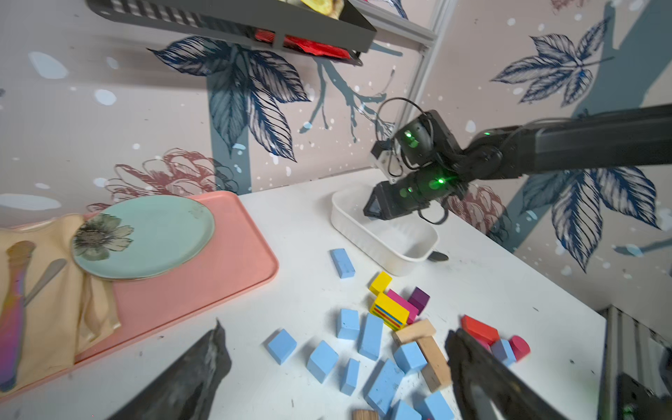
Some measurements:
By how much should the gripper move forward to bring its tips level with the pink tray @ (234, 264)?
Looks like 271 mm.
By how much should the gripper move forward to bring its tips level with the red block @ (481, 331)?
Looks like 217 mm.
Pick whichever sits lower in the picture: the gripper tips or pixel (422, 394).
In the picture, pixel (422, 394) appears lower than the gripper tips.
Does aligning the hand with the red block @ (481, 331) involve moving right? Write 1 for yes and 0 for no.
1
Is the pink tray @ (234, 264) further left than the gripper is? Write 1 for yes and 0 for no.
1
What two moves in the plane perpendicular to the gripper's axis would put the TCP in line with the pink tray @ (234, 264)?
To center the pink tray @ (234, 264) on the tool axis, the gripper moves 179 mm left and 193 mm down.
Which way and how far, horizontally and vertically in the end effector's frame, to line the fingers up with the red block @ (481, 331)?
It's 263 mm right and 291 mm down in the gripper's frame.
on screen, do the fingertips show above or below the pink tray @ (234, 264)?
The fingertips appear below the pink tray @ (234, 264) in the image.
